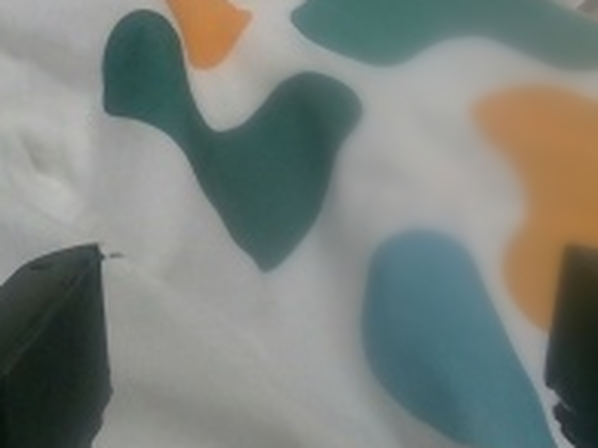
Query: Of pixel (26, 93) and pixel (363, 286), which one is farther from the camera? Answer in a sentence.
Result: Given pixel (363, 286) and pixel (26, 93), the farther one from the lens is pixel (26, 93).
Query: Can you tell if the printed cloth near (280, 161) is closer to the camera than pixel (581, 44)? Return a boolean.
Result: True
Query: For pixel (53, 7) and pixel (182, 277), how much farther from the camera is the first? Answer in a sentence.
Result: From the viewpoint, pixel (53, 7) is farther than pixel (182, 277) by approximately 0.053 metres.
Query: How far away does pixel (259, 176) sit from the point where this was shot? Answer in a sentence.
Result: Along the camera's viewing axis, pixel (259, 176) is 0.224 metres out.
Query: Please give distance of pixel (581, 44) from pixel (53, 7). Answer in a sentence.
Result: distance from pixel (581, 44) to pixel (53, 7) is roughly 0.205 metres
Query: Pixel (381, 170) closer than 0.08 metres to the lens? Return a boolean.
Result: False
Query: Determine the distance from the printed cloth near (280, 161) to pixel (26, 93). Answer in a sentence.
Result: distance from the printed cloth near (280, 161) to pixel (26, 93) is roughly 0.099 metres
